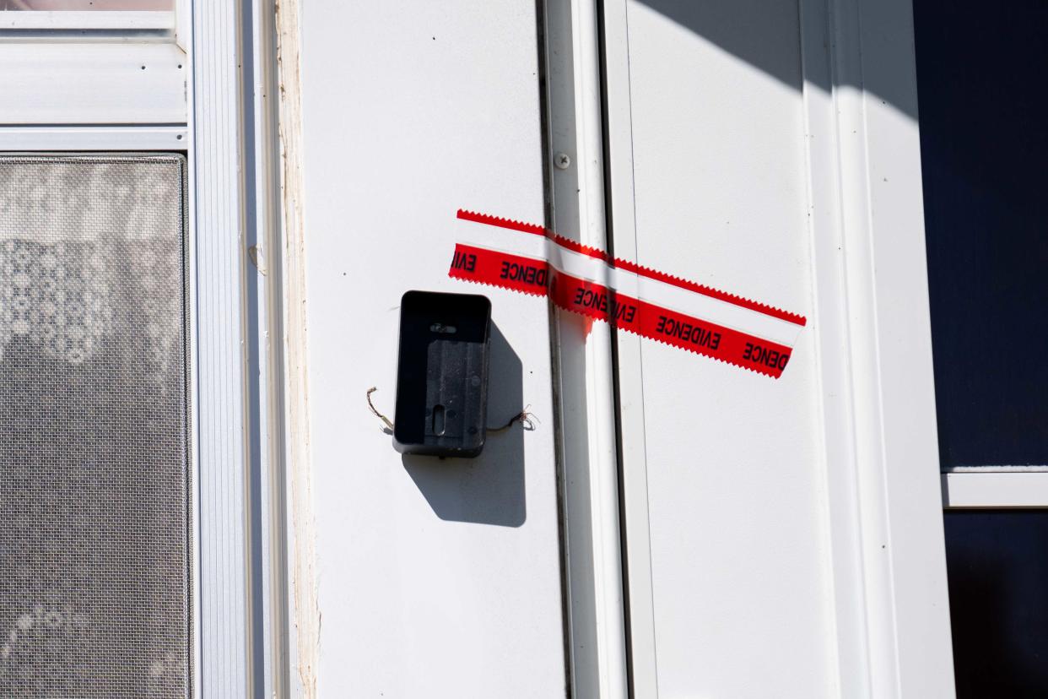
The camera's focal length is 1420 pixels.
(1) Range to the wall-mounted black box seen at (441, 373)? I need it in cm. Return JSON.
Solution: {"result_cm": 104.7}
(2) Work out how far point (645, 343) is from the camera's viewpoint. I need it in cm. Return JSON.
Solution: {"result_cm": 111.9}
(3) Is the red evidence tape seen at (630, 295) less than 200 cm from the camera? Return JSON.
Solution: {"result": true}
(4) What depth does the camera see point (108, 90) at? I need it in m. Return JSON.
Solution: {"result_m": 1.136}
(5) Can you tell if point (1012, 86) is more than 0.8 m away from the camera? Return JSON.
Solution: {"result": true}
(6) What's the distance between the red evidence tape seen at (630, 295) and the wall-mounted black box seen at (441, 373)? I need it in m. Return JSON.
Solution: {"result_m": 0.174}
